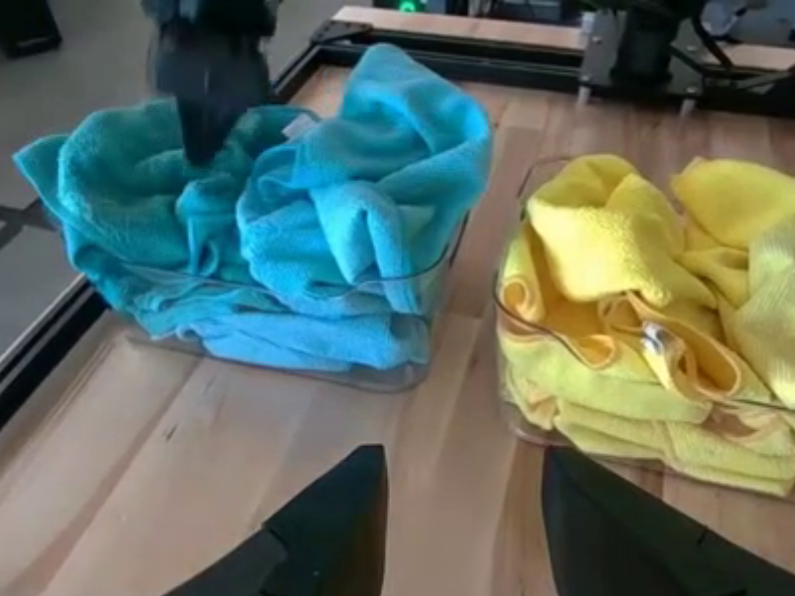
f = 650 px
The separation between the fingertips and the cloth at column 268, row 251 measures 0.282 m.
